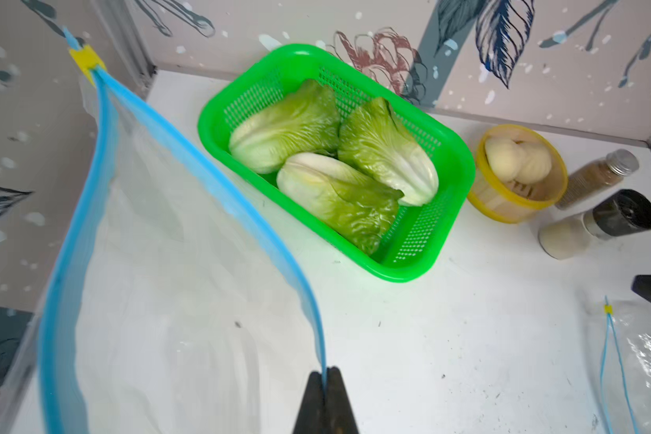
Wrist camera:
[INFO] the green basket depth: 16 in
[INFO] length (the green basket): 15 in
